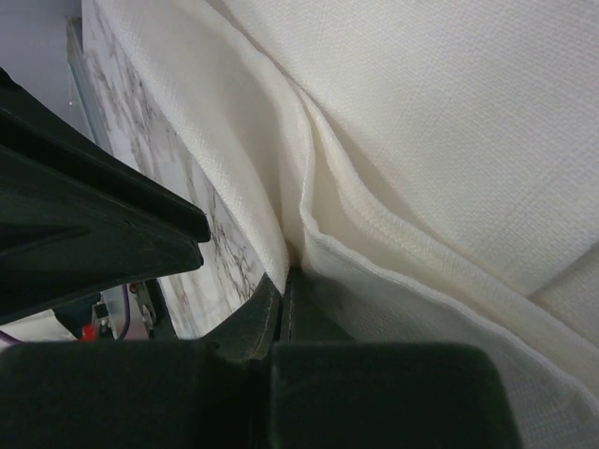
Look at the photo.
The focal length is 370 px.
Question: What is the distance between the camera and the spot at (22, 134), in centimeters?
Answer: About 11.3 cm.

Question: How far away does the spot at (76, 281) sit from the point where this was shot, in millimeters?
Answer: About 125 mm.

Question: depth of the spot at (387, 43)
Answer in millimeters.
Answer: About 98 mm.

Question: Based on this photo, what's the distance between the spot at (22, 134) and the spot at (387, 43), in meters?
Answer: About 0.112 m.

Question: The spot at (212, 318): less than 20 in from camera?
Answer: Yes.

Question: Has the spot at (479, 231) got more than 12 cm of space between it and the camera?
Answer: No.

